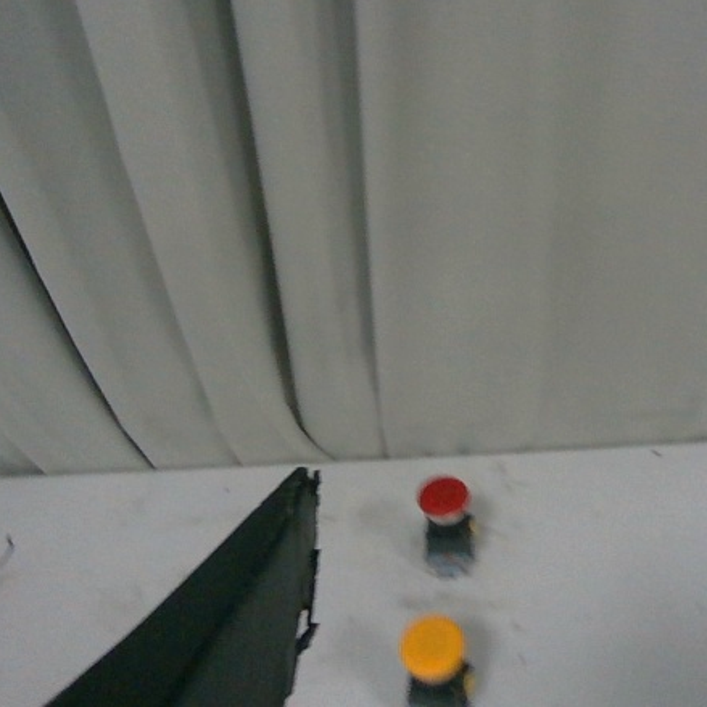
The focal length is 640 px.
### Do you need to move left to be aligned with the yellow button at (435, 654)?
yes

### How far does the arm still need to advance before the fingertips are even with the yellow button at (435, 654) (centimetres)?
Approx. 14.8 cm.

